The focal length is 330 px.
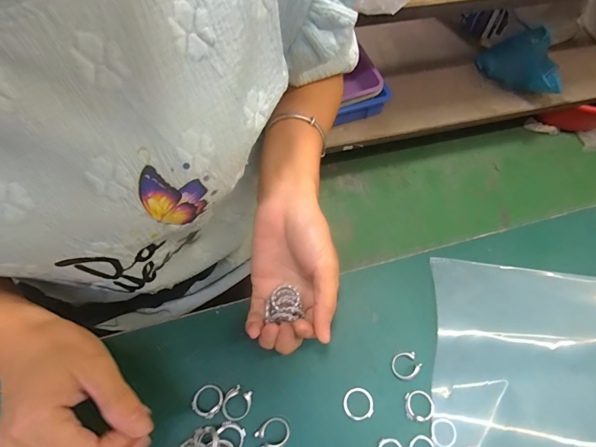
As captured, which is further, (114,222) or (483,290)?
(483,290)

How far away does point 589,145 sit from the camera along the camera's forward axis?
1187 millimetres

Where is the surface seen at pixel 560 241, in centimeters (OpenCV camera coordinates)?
(25.8, 1.8, 30.5)

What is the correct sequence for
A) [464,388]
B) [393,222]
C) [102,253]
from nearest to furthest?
[102,253] → [464,388] → [393,222]

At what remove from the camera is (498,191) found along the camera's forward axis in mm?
1135

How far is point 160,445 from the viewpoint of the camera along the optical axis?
245 millimetres

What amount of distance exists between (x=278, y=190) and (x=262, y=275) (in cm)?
6.9

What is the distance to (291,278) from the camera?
27.0 centimetres

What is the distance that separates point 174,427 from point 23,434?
0.308 ft

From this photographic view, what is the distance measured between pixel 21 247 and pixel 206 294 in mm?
213

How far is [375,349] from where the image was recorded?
270 millimetres

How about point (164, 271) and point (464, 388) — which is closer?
point (464, 388)

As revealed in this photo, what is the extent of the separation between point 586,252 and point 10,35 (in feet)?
1.421

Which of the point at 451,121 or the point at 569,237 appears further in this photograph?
the point at 451,121

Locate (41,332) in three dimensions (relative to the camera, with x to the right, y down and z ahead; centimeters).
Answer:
(-16.5, 7.2, 23.1)

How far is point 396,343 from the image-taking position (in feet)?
0.881

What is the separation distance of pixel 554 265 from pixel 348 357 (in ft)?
0.695

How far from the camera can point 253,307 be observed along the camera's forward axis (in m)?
0.264

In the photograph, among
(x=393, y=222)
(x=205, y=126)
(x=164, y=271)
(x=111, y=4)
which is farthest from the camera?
(x=393, y=222)

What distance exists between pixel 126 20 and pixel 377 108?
970mm

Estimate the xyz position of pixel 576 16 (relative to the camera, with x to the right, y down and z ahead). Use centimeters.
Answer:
(78.9, -58.5, 90.5)

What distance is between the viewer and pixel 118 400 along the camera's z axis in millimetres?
208

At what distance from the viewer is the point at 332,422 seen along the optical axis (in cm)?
24.6
